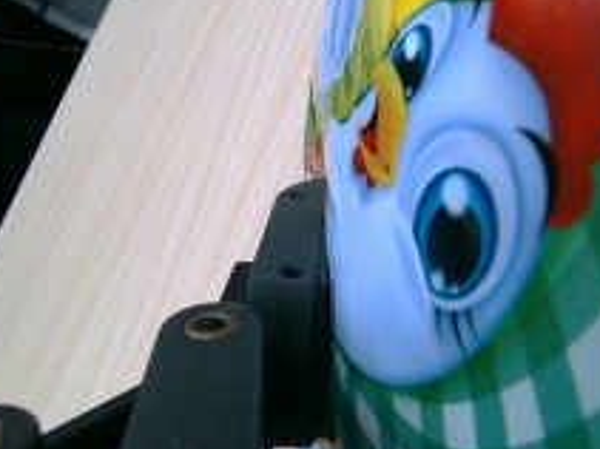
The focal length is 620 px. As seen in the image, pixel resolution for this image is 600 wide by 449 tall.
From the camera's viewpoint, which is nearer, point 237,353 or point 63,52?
point 237,353

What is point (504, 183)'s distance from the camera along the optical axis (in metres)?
0.060

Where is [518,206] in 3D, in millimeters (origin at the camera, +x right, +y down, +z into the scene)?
(21, -2, 58)

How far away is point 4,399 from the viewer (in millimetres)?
388

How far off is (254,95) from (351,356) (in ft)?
0.751

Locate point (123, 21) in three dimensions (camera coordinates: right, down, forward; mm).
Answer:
(-121, -141, 449)

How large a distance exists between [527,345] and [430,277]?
0.046ft

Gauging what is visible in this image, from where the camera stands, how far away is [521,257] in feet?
0.192

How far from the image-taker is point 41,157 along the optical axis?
1.586ft

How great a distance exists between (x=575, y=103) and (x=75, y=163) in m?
0.414

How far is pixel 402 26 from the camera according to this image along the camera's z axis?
74 mm

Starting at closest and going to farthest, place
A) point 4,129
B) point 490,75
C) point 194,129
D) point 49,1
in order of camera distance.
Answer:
point 490,75
point 194,129
point 49,1
point 4,129

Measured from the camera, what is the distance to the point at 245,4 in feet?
1.084

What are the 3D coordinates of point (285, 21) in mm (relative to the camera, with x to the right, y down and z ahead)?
(-6, -96, 296)

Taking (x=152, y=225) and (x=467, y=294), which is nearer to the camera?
(x=467, y=294)

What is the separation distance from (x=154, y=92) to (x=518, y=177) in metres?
0.342

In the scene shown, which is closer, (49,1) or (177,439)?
(177,439)

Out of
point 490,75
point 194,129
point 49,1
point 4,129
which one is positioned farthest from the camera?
point 4,129

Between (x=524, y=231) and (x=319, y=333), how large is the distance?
0.134 ft

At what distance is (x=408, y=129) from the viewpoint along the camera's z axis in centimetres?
7.3

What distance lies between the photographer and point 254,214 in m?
0.265

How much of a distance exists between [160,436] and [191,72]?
0.306 m

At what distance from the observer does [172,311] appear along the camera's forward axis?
0.288m
